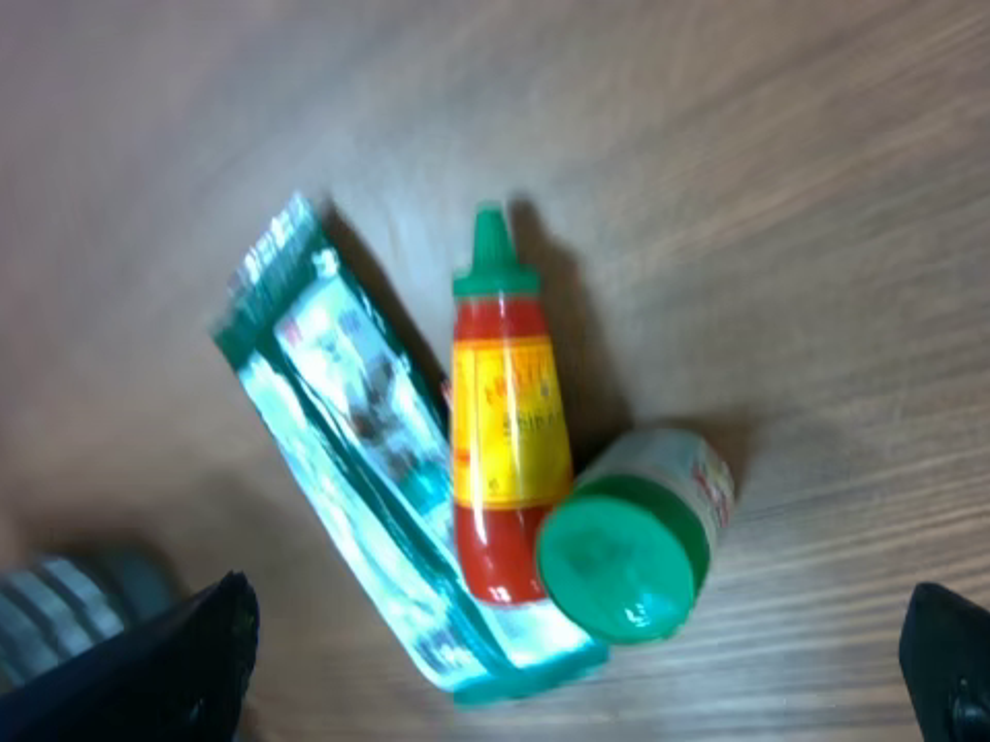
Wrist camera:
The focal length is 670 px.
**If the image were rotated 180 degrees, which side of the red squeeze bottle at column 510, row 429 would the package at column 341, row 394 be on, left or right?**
right

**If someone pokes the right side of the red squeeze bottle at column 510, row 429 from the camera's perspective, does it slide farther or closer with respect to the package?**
closer

